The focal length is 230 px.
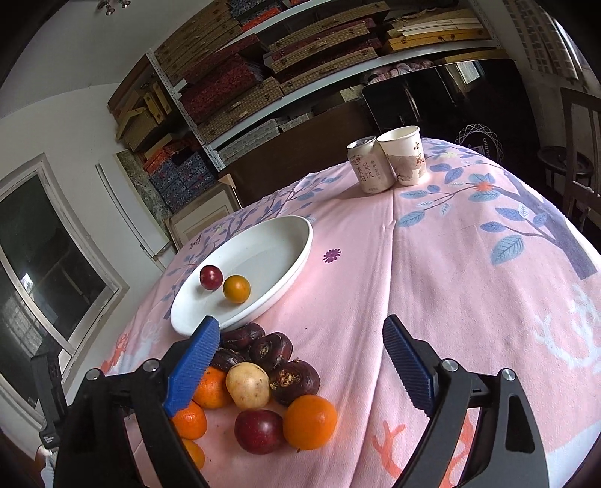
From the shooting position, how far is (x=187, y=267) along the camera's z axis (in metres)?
0.568

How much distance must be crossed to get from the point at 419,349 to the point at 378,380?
0.274ft

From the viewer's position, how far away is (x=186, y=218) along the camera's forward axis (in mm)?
1412

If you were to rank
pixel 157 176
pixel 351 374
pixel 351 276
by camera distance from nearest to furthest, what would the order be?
pixel 351 374
pixel 351 276
pixel 157 176

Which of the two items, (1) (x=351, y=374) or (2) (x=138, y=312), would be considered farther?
(2) (x=138, y=312)

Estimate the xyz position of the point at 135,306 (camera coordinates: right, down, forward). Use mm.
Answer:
(-1049, 315, 1153)

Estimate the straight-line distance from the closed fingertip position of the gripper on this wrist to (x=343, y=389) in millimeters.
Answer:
74

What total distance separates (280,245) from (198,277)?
0.170 m

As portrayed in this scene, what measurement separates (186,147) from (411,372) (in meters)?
1.814

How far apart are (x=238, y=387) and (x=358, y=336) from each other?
0.352ft

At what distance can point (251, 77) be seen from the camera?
2.803ft

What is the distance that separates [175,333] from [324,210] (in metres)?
0.345

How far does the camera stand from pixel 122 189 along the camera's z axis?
1.195 metres

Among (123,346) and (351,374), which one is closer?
(351,374)

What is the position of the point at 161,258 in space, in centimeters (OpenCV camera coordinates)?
(-100.7, 1.5, 144.0)

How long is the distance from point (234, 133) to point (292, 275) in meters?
1.190

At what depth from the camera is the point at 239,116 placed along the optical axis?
3.440 feet

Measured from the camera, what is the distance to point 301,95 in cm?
97.1

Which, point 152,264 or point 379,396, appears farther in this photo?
point 152,264

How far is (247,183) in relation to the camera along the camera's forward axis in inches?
49.88

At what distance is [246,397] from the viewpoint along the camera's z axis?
0.494 feet

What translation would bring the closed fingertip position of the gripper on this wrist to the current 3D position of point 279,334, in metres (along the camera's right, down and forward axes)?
(-0.023, 0.036, 0.076)

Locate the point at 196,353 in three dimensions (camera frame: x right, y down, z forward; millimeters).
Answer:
(-44, 41, 83)

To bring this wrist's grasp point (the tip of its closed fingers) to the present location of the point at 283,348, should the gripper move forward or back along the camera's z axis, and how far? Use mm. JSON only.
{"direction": "forward", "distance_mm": 62}

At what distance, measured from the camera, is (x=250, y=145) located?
119.3 centimetres

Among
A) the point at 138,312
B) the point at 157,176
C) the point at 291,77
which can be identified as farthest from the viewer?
the point at 157,176

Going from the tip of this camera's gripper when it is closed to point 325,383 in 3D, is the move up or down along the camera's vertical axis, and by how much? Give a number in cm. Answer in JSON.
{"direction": "down", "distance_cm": 6.5}
